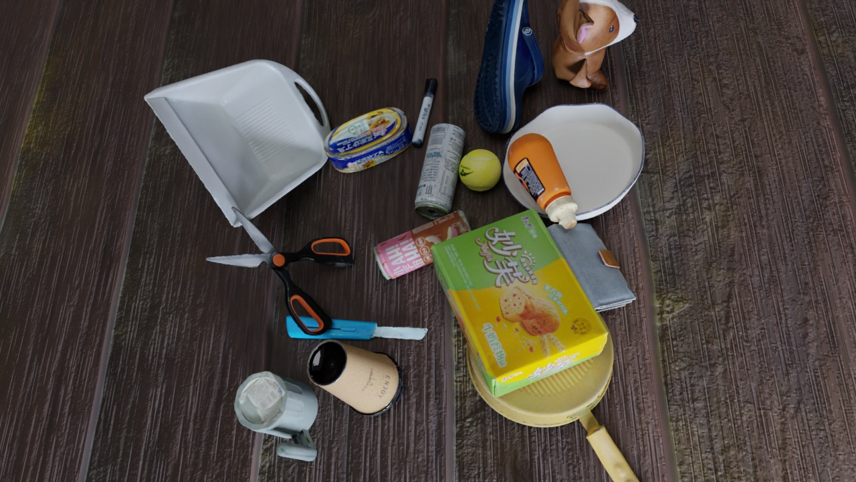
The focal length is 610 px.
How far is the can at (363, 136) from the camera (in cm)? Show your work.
Edge pixels: (328, 157), (408, 124)
Physical span across the line of sight ≈ 14.5 cm
Span in the image = √((408 - 328)² + (157 - 124)²) = 87 px
Depth = focal length · physical span / span in the image = 610 · 14.5 / 87 = 101.7 cm
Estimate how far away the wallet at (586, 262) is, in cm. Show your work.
Edge pixels: (555, 223), (607, 310)
Physical span across the line of sight ≈ 14.0 cm
Span in the image = √((607 - 555)² + (310 - 223)²) = 101 px
Depth = focal length · physical span / span in the image = 610 · 14.0 / 101 = 84.6 cm
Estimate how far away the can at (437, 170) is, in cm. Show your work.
Edge pixels: (450, 123), (430, 219)
Physical span across the line of sight ≈ 15.4 cm
Span in the image = √((450 - 430)² + (219 - 123)²) = 98 px
Depth = focal length · physical span / span in the image = 610 · 15.4 / 98 = 95.9 cm
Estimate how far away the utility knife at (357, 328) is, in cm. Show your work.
Edge pixels: (286, 327), (426, 334)
Physical span across the line of sight ≈ 21.2 cm
Span in the image = √((426 - 286)² + (334 - 327)²) = 140 px
Depth = focal length · physical span / span in the image = 610 · 21.2 / 140 = 92.4 cm
